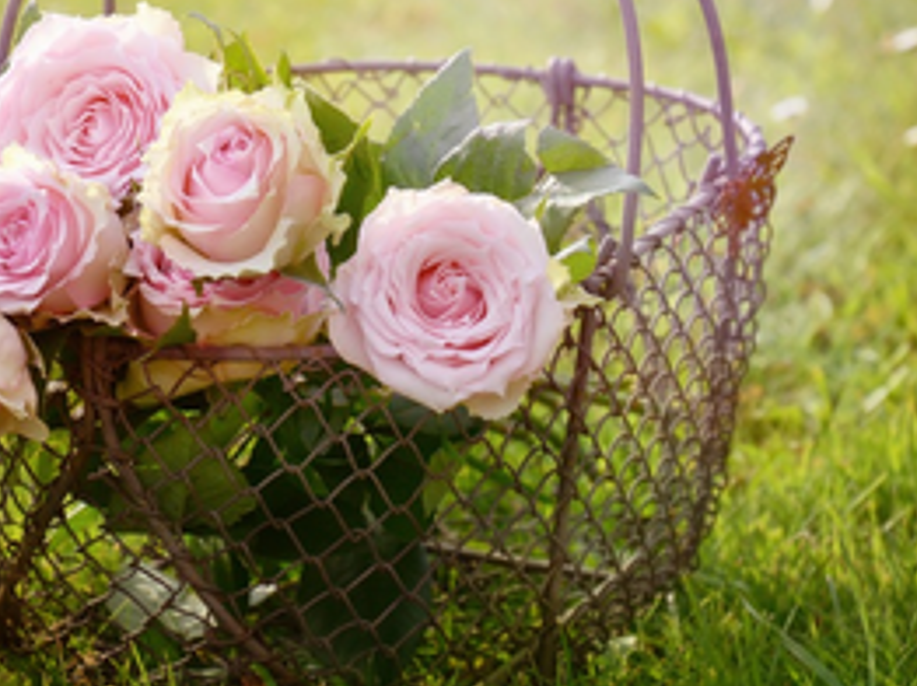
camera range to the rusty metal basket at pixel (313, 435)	75.0cm
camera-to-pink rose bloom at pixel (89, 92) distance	72.8cm
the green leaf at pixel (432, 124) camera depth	75.6cm
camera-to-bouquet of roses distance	69.9cm
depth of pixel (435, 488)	77.4cm
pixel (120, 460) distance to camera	73.7cm
